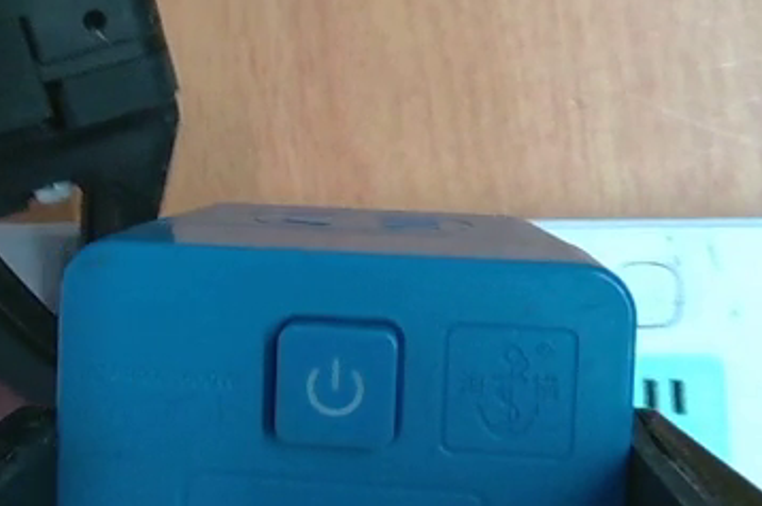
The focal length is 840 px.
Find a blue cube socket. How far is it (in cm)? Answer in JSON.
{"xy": [343, 426], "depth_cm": 8.1}
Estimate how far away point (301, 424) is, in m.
0.081
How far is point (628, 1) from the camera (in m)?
0.240
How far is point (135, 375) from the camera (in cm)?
8.3
